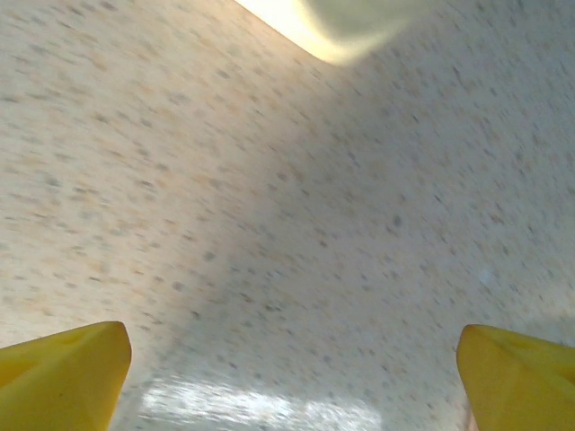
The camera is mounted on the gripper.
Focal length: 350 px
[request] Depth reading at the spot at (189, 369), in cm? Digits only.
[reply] 15.7
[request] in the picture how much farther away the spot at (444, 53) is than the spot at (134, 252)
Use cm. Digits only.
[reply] 3.3
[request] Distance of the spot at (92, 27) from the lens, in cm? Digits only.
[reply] 14.3
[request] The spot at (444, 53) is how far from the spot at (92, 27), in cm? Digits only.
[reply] 16.8
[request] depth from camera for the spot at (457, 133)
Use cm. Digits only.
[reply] 18.6
